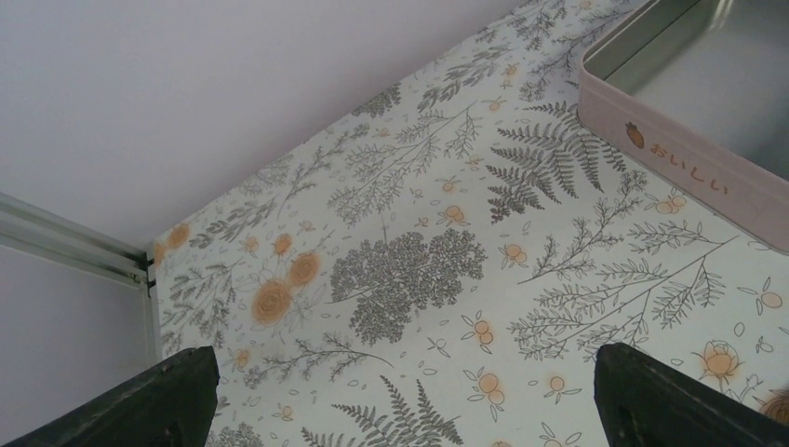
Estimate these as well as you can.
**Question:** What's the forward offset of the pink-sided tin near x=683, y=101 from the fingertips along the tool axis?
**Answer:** About 25.2 centimeters along the axis.

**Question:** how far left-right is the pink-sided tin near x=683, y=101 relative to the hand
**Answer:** 21.9 centimeters right.

